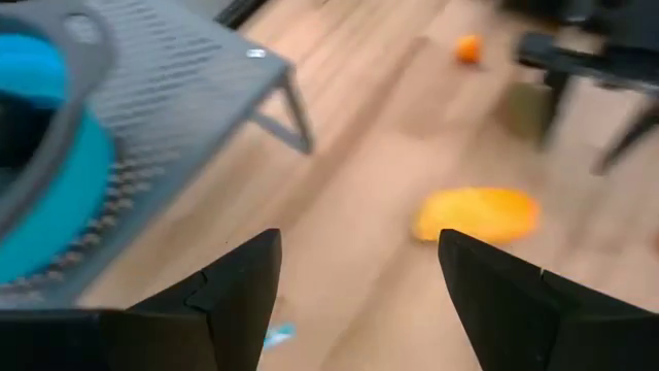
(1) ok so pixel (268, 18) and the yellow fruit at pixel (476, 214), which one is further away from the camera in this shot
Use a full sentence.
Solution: In terms of distance to the camera, between pixel (268, 18) and the yellow fruit at pixel (476, 214) the larger belongs to pixel (268, 18).
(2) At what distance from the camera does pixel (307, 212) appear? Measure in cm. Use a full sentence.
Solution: From where the picture was taken, pixel (307, 212) is about 38.7 cm away.
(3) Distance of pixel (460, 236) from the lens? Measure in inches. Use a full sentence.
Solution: The camera sees pixel (460, 236) at a depth of 3.9 in.
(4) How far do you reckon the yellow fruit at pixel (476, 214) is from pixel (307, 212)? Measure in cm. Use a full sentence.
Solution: distance from the yellow fruit at pixel (476, 214) to pixel (307, 212) is roughly 18.0 cm
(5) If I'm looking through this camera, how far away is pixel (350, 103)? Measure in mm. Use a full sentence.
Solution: Along the camera's viewing axis, pixel (350, 103) is 440 mm out.
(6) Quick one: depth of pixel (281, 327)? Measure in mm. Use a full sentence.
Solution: Relative to the camera, pixel (281, 327) sits at a depth of 341 mm.
